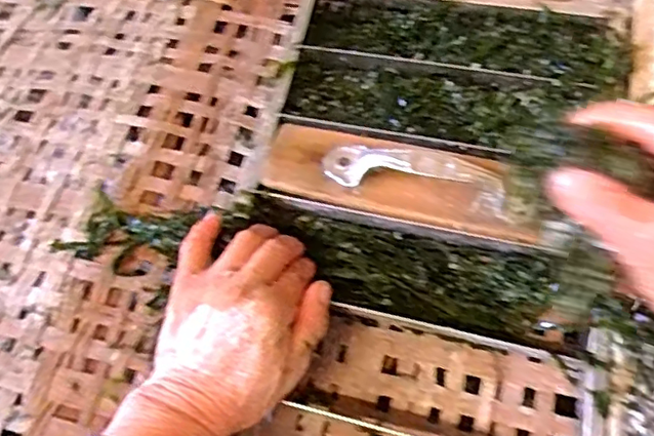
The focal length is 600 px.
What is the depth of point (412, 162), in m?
0.38
